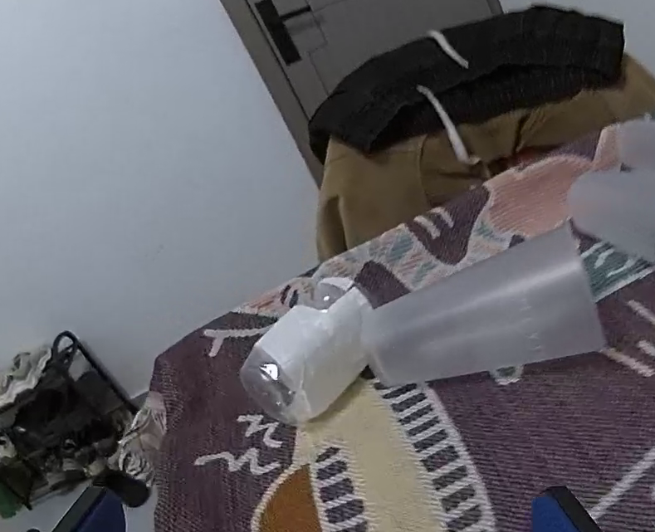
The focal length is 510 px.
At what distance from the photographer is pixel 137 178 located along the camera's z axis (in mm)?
1600

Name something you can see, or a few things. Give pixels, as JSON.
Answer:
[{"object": "white-labelled clear bottle", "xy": [307, 360]}]

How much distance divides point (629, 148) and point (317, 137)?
1.460ft

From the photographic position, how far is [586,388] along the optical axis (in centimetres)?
27.9

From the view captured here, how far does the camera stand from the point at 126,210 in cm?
162.7

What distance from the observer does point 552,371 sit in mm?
303

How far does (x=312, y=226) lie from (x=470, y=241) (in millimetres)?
1356

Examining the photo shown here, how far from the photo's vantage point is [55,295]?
65.35 inches

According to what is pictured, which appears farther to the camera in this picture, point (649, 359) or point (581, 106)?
point (581, 106)

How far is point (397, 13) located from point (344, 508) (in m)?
1.66

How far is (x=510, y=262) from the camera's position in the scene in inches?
11.60

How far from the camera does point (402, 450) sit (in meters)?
0.30

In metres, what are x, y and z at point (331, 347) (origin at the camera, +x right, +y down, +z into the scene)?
(0.003, 0.056, 0.350)

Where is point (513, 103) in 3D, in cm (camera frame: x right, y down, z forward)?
(26.3, -24.0, 67.7)

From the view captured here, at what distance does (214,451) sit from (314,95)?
4.771 feet

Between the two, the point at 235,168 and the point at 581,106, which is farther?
the point at 235,168

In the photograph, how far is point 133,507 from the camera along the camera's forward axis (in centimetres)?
148.2
